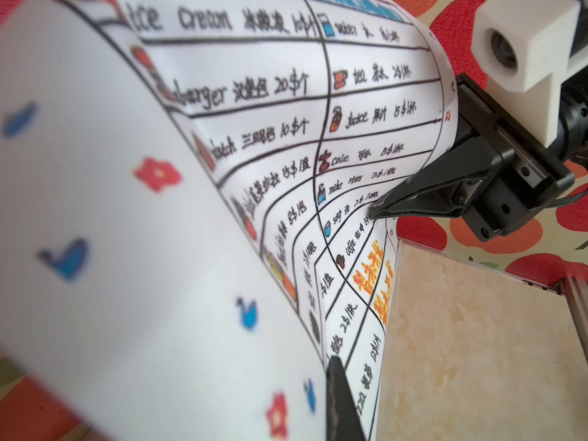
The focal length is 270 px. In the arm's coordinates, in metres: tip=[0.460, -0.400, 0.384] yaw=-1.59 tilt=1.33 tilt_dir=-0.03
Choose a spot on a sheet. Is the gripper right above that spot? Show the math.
Sheet: pixel (264, 107)
Going straight down, the gripper lands: below the image
Error right in the image ≈ -0.022 m
Error up in the image ≈ 0.040 m
Image right, in the arm's axes = (cos(yaw), sin(yaw)) = (cos(-1.59), sin(-1.59)) = (-0.019, -1.000)
Image up, in the arm's axes = (-sin(yaw), cos(yaw)) = (1.000, -0.019)
Move = error right · image right + error up · image up = -0.022 · (-0.019, -1.000) + 0.040 · (1.000, -0.019) = (0.040, 0.021) m
New position = tip + move = (0.460, -0.400) + (0.040, 0.021) = (0.500, -0.379) m
Distance to move = √(0.040² + 0.021²) = 0.045 m
Lined up (within 0.02 m)? 0.045 ≥ 0.02, so no
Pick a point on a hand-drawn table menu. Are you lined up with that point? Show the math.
Hand-drawn table menu: pixel (300, 82)
Going straight down, the gripper lands: below the image
Error right in the image ≈ -0.012 m
Error up in the image ≈ 0.049 m
Image right, in the arm's axes = (cos(yaw), sin(yaw)) = (cos(-1.59), sin(-1.59)) = (-0.019, -1.000)
Image up, in the arm's axes = (-sin(yaw), cos(yaw)) = (1.000, -0.019)
Move = error right · image right + error up · image up = -0.012 · (-0.019, -1.000) + 0.049 · (1.000, -0.019) = (0.049, 0.011) m
New position = tip + move = (0.460, -0.400) + (0.049, 0.011) = (0.509, -0.389) m
Distance to move = √(0.049² + 0.011²) = 0.050 m
Lined up (within 0.02 m)? 0.050 ≥ 0.02, so no
